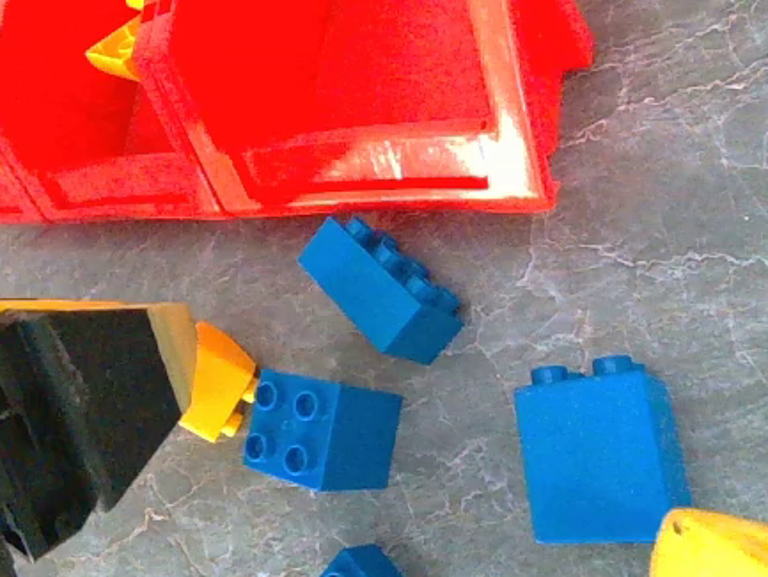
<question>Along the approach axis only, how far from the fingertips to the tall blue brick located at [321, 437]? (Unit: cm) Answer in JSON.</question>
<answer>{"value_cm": 9.6}</answer>
